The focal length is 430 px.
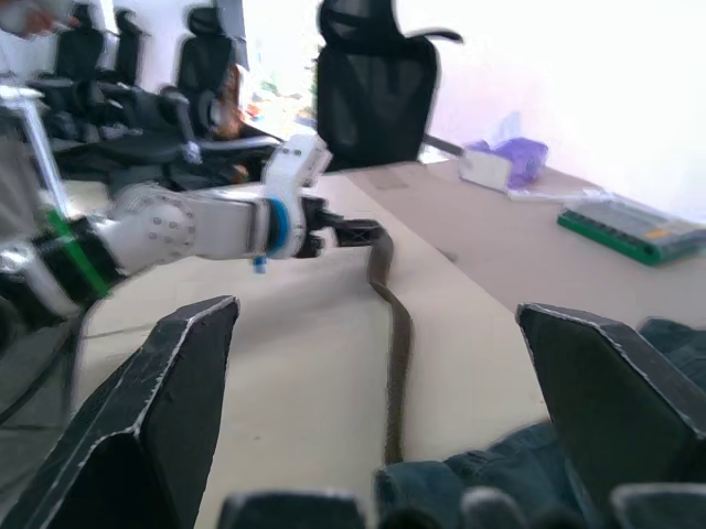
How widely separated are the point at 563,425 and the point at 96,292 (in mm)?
312

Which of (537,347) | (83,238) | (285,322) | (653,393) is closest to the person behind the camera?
(653,393)

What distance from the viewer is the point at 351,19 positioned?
1.04 meters

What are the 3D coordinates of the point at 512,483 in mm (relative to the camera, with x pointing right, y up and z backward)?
(93, -131, -255)

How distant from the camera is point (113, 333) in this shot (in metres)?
0.38

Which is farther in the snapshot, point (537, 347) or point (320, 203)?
point (320, 203)

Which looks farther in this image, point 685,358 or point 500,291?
point 500,291

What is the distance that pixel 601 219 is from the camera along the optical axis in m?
0.57

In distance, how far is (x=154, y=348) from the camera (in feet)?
0.23

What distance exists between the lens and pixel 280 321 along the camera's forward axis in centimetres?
40.4

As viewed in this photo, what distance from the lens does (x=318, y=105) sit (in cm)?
114.2

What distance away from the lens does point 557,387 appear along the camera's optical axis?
86mm

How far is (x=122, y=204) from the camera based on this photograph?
0.31 m

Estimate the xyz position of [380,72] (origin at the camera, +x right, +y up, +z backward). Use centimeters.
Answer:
(6.2, 46.3, -104.5)

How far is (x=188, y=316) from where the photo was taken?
0.265ft

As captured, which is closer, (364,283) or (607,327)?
(607,327)

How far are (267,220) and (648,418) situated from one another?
337mm

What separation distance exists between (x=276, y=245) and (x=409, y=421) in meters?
0.19

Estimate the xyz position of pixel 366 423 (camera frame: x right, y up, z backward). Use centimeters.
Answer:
(0.9, -11.2, -30.2)

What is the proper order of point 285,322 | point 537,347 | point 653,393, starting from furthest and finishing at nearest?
point 285,322
point 537,347
point 653,393

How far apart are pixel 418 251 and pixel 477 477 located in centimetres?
31.3

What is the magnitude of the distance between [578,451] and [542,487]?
214 mm

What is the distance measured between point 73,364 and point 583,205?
25.67 inches
